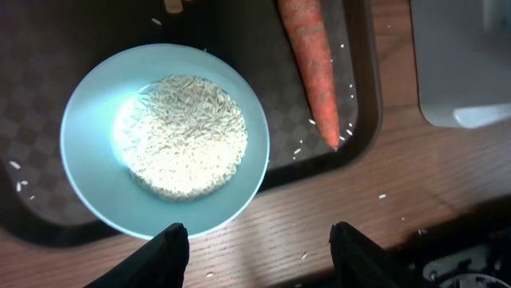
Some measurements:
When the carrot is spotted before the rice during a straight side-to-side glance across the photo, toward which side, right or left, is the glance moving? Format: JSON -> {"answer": "left"}
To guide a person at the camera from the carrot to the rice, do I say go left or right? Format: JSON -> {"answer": "left"}
